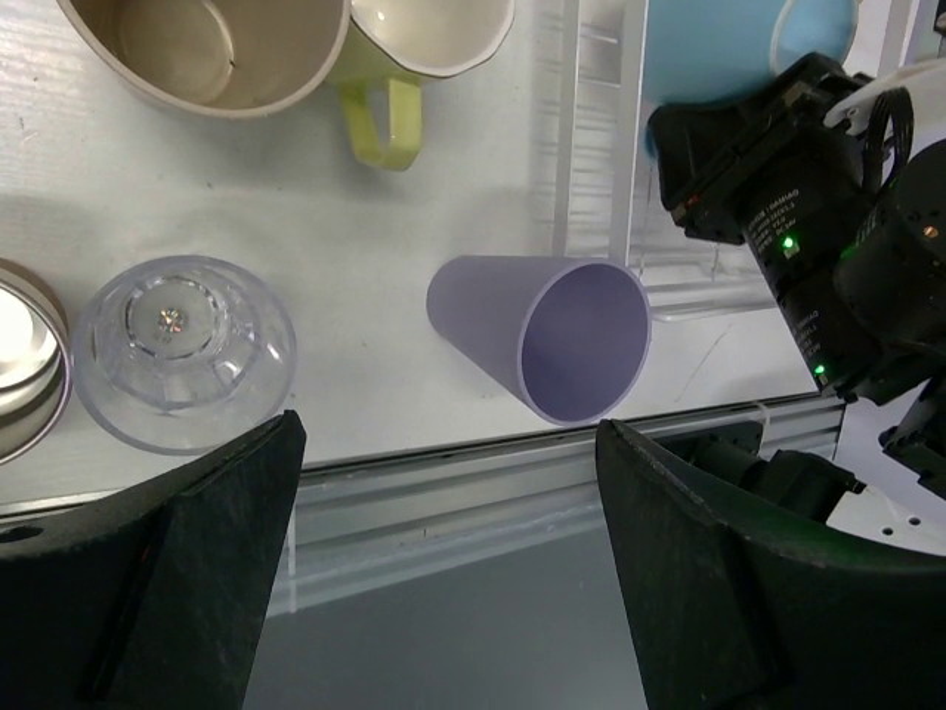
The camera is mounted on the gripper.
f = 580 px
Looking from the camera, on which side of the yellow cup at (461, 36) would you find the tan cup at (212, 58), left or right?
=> left
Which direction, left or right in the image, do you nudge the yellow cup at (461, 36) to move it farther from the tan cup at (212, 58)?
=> right
